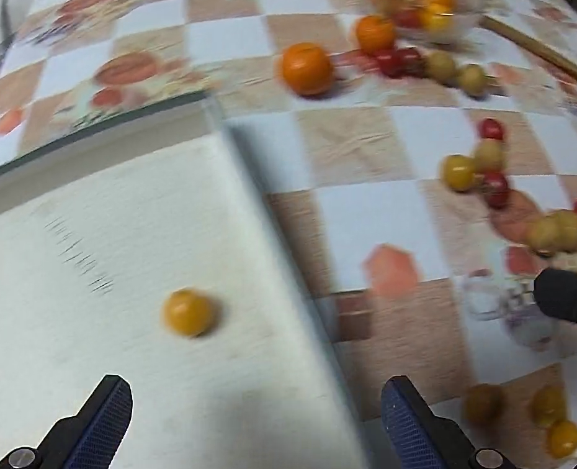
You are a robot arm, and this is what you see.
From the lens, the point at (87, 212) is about 0.200 m away.
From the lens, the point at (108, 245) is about 0.191 m away.
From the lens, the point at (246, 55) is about 0.274 m away.
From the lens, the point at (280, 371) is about 0.169 m away.
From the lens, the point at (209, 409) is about 0.157 m away.
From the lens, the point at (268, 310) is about 0.182 m away.
